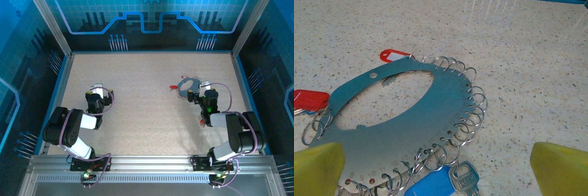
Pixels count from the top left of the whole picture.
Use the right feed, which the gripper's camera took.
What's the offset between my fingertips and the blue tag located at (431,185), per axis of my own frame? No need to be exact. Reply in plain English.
To get to the blue tag located at (431,185): 0 cm to the left, 7 cm down and 3 cm forward.

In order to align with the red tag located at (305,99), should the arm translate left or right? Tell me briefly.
Hmm, left.

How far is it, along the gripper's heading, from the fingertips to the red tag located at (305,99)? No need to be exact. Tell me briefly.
Something like 10 cm.

